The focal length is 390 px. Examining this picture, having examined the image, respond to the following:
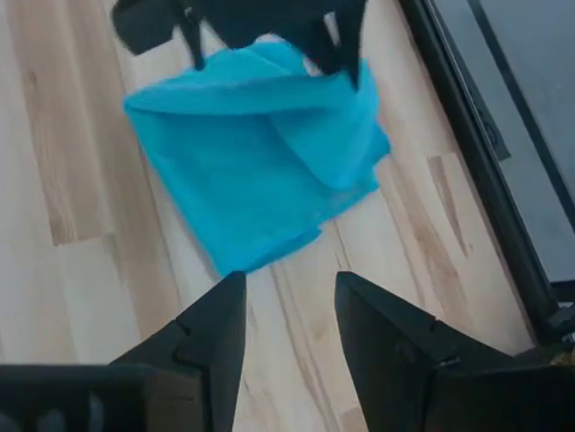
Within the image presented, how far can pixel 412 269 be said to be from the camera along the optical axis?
371 mm

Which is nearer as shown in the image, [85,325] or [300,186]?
[85,325]

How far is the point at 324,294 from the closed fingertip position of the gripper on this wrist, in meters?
0.231

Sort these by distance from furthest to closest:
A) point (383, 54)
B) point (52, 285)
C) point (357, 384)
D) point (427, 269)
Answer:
1. point (383, 54)
2. point (427, 269)
3. point (52, 285)
4. point (357, 384)

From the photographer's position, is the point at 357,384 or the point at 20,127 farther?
the point at 20,127

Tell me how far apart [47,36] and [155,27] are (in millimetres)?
195

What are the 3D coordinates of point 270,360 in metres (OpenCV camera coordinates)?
(-0.014, 0.113, 0.303)

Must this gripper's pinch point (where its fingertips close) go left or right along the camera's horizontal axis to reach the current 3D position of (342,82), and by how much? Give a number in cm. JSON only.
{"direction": "right", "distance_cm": 2.9}

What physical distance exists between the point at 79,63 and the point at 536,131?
79.21 inches

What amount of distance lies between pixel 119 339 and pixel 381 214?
0.251 m

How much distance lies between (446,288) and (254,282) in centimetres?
18.7

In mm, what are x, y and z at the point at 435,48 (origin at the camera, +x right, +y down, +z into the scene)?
(160, -182, 437)

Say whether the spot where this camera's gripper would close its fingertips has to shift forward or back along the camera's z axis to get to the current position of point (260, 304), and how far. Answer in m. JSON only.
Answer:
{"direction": "forward", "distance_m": 0.203}

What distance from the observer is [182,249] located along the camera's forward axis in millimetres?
302

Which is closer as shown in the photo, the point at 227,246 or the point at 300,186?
the point at 227,246

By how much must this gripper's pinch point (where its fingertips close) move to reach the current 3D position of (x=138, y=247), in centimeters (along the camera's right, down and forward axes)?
(-11.6, 0.5, 18.1)

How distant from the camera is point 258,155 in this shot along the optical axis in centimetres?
34.5

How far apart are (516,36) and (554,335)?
206.0 centimetres

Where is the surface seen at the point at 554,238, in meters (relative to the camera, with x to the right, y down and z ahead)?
(1.100, 0.092, 1.698)

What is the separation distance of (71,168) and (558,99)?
2264mm

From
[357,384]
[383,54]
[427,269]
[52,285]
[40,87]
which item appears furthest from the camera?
[383,54]

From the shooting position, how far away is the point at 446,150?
425 millimetres

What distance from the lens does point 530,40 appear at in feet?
6.566

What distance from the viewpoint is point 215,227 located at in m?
0.312

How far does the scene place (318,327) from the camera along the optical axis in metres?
0.325

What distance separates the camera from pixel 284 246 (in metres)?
0.328

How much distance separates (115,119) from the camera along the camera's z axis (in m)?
0.310
